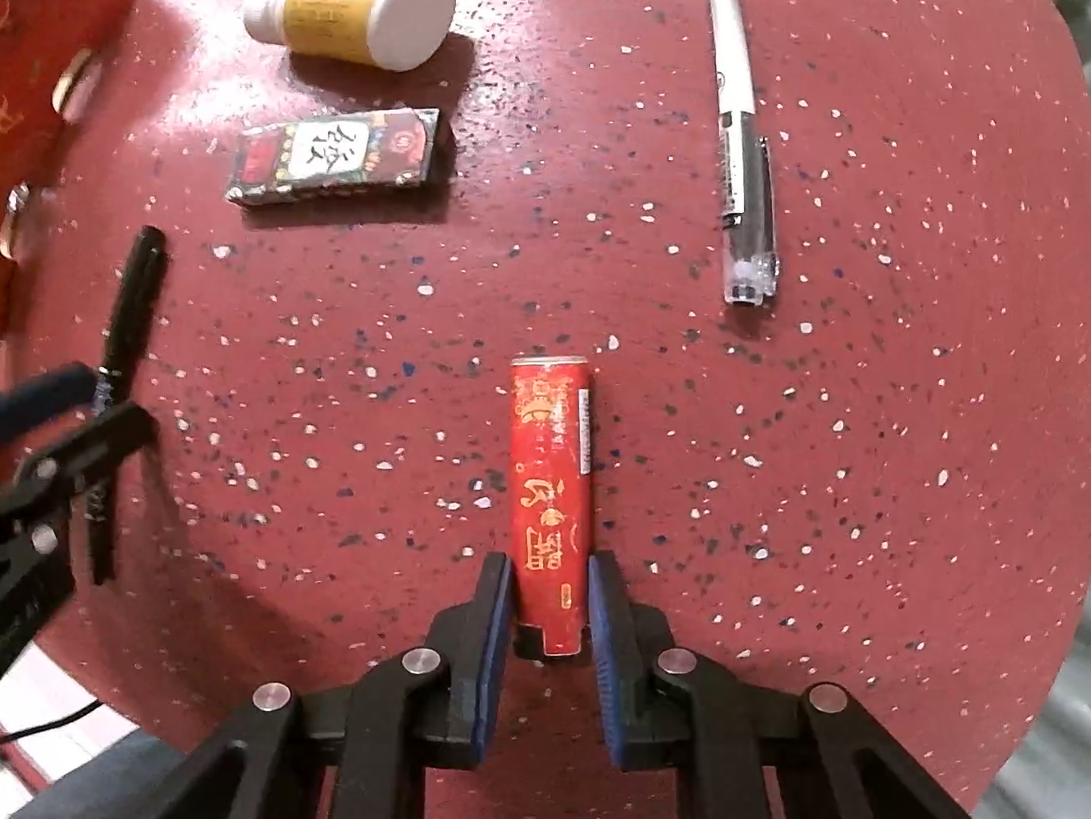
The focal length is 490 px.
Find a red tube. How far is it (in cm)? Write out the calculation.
Pixel: (552, 484)
Opposite edges: (550, 356), (550, 657)
Size in pixels = 657 - 356 = 301 px
Actual size: about 7.6 cm
Depth = focal length * actual size / size in pixels = 490 * 7.6 / 301 = 12.4 cm
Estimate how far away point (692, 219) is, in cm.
12.2
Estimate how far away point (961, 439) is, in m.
0.124
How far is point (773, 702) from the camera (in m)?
0.067
